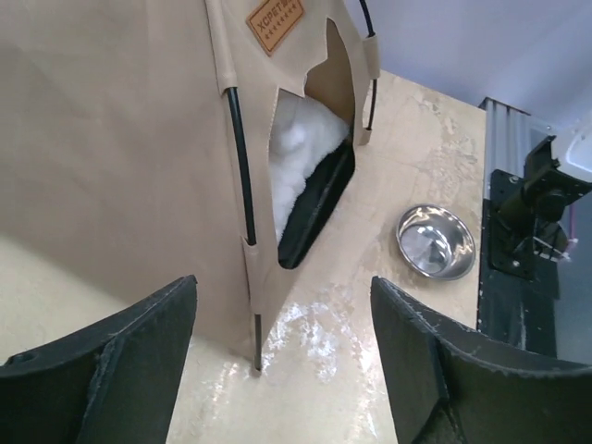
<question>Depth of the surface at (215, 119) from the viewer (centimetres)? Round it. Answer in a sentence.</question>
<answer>The range from the camera to the surface at (215, 119) is 26 centimeters.</answer>
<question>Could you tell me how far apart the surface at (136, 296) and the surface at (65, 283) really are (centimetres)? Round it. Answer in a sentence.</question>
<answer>The distance of the surface at (136, 296) from the surface at (65, 283) is about 9 centimeters.</answer>
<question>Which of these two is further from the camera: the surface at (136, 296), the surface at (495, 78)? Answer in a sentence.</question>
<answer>Ranking the surface at (136, 296) and the surface at (495, 78) by depth, the farther comes out as the surface at (495, 78).</answer>
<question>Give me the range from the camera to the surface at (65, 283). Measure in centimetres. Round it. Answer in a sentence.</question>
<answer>The surface at (65, 283) appears at a camera distance of 41 centimeters.</answer>
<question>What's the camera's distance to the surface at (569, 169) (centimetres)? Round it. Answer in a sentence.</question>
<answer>The surface at (569, 169) sits 44 centimeters from the camera.</answer>
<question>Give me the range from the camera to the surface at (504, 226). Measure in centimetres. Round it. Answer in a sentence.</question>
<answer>Seen from the camera, the surface at (504, 226) lies at a depth of 56 centimeters.</answer>
